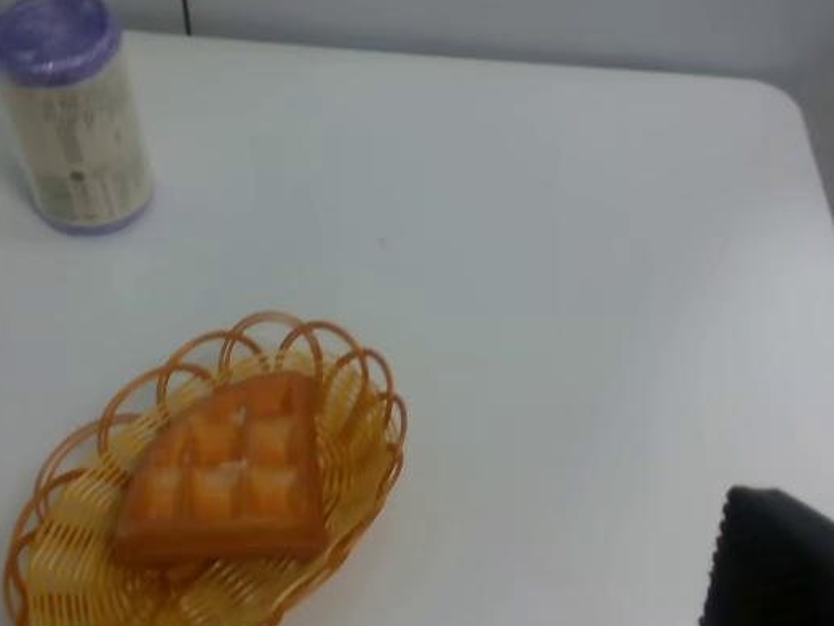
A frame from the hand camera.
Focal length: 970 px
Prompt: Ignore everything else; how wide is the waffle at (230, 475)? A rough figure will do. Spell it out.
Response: seven centimetres

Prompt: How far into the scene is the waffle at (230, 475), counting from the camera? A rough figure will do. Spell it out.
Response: thirty-eight centimetres

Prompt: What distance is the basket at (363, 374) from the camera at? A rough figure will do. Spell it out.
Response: forty-two centimetres

